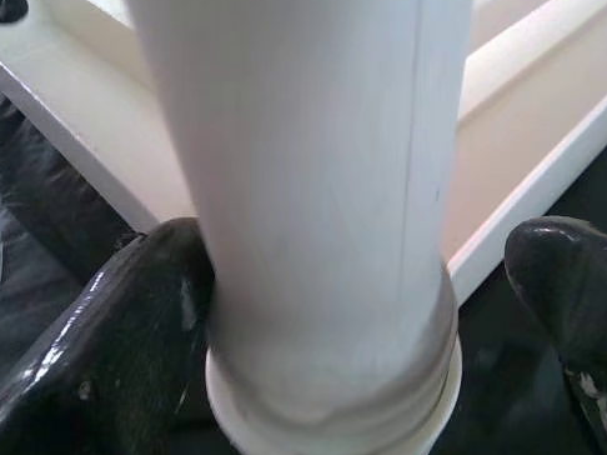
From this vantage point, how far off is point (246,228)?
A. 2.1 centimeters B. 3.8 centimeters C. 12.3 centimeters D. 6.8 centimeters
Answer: D
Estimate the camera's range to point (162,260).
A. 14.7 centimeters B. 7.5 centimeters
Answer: B
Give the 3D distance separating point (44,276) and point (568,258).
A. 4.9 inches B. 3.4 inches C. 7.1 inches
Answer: C
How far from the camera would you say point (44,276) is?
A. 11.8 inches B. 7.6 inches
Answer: B
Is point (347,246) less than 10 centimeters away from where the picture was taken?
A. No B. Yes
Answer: B
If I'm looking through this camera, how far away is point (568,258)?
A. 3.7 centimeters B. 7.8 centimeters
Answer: B
